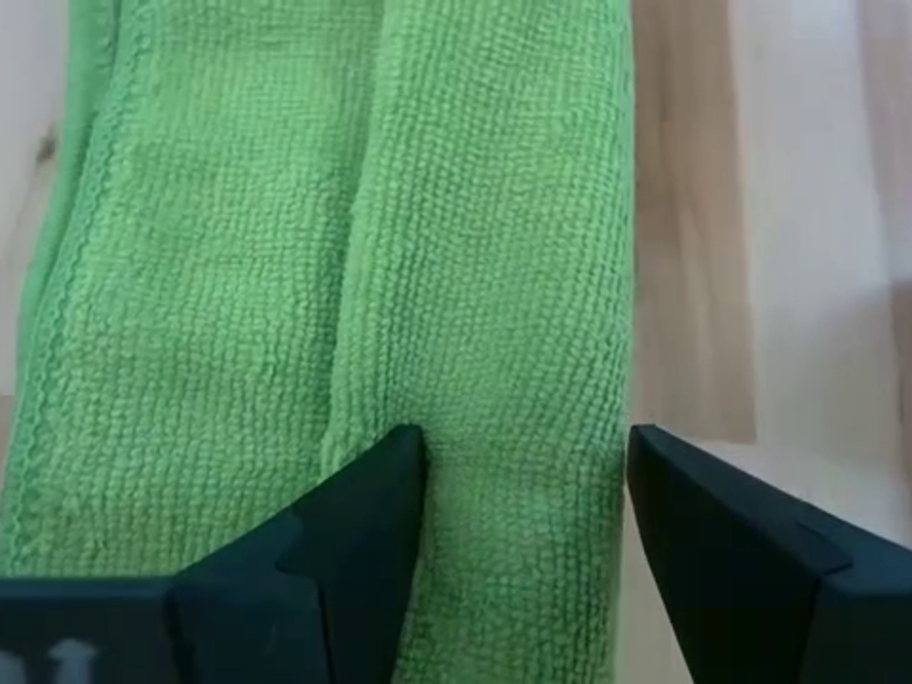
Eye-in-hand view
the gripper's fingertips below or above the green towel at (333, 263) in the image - below
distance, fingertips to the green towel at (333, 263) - 0.05 m
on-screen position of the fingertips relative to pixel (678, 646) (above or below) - above
